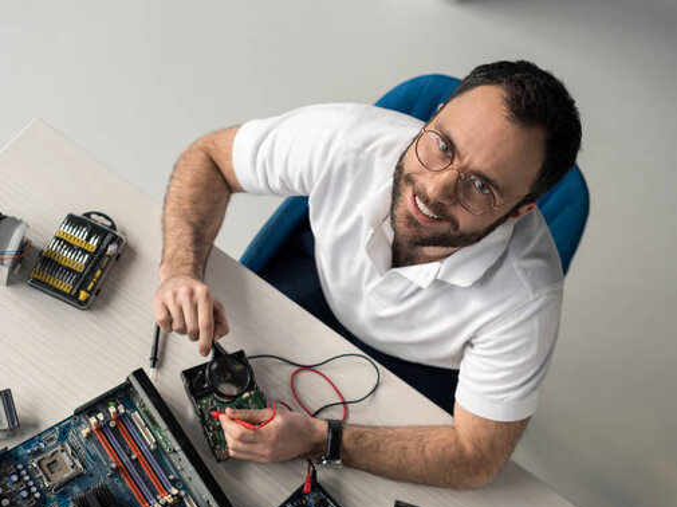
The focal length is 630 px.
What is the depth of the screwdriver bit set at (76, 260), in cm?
124.4
